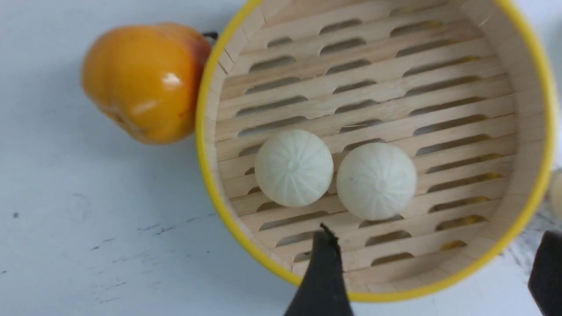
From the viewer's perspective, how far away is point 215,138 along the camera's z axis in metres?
0.275

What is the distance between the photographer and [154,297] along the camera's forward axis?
1.059 ft

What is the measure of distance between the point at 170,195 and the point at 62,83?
0.129 m

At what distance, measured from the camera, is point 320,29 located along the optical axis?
0.283m

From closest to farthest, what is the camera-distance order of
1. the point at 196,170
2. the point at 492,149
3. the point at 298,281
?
the point at 298,281 < the point at 492,149 < the point at 196,170

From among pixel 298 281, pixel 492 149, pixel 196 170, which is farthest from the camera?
pixel 196 170

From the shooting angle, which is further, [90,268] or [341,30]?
[90,268]

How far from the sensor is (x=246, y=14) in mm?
247

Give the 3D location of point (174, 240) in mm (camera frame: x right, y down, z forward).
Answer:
(-88, 63, 323)

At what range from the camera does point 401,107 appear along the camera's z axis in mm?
282

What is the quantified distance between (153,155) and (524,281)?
0.280 m

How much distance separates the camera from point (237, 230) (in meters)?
0.253

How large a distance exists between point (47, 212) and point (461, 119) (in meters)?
0.331

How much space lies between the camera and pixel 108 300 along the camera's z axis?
32.4cm

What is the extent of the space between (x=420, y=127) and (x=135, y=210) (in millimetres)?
231

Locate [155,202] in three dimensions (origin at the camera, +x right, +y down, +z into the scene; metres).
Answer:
(-0.104, 0.032, 0.324)

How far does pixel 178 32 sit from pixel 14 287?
9.88 inches

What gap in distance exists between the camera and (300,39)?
283mm

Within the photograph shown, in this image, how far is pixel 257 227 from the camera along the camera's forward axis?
0.271 m

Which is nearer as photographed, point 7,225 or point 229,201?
point 229,201

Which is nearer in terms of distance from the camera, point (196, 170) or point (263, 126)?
point (263, 126)

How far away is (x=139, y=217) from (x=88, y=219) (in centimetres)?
4.2

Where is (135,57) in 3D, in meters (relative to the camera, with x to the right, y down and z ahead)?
(-0.090, -0.065, 0.243)
